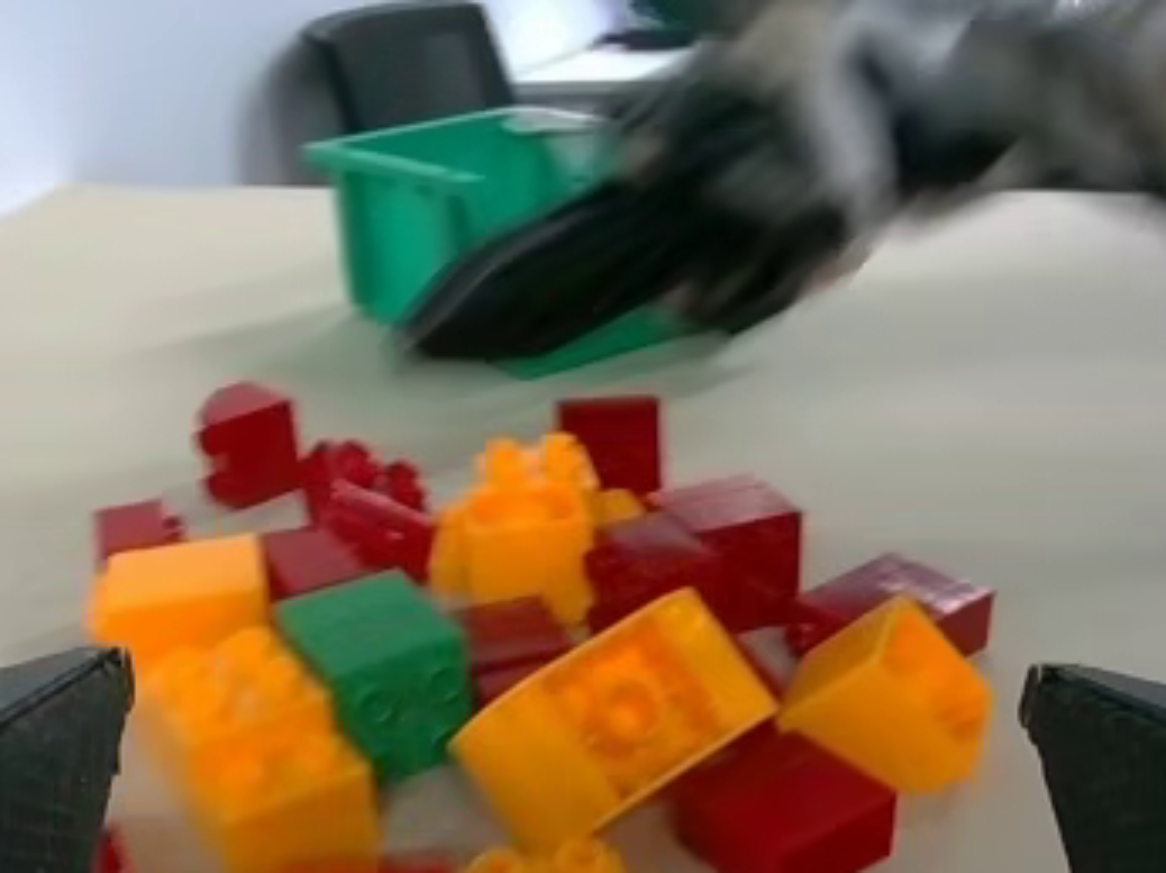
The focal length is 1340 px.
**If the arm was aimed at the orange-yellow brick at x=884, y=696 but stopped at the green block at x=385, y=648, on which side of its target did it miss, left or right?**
left

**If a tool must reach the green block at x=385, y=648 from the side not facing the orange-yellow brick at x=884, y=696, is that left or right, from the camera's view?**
left

